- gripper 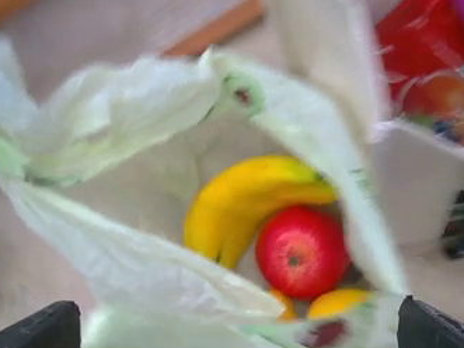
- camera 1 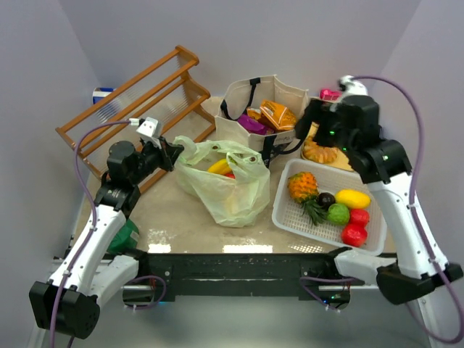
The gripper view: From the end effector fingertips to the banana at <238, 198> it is twelve inches.
